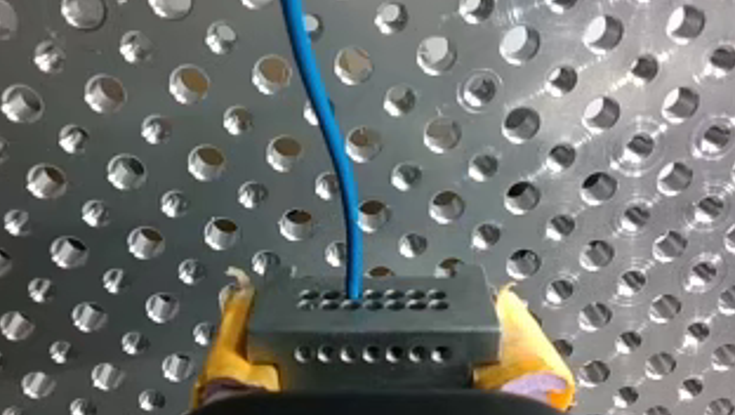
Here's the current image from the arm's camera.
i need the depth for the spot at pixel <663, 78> That's 18 cm.
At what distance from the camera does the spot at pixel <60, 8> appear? The depth is 16 cm.
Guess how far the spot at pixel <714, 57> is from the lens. I'd say 18 cm.
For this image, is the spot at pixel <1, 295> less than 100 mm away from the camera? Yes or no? No
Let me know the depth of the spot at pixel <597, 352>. 21 cm, roughly.
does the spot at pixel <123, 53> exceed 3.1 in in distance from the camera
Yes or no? Yes
